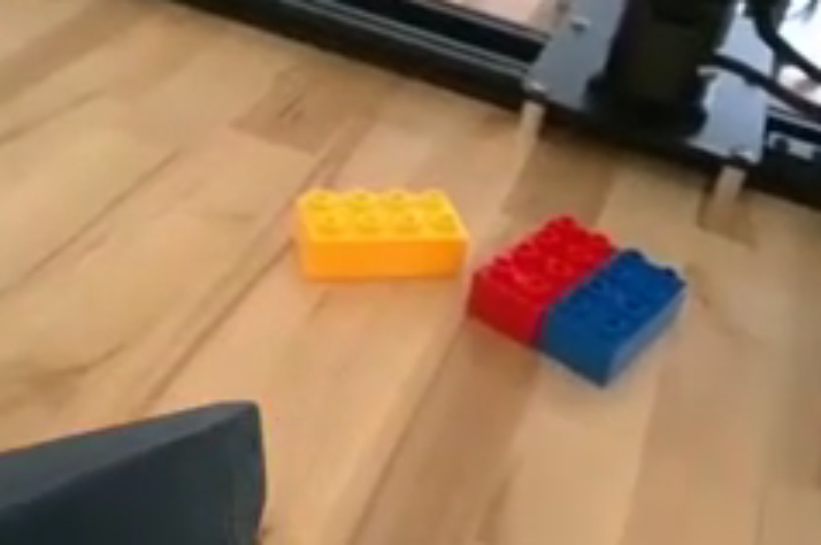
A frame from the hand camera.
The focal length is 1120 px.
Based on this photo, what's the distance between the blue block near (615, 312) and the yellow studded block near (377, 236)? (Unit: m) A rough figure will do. 0.10 metres
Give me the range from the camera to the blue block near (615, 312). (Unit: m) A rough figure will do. 0.43 metres
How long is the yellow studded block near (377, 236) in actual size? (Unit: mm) 66 millimetres
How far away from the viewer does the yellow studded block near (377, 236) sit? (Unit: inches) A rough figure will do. 17 inches
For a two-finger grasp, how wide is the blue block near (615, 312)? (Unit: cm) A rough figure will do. 3 centimetres
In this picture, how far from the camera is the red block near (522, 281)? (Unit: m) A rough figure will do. 0.43 metres
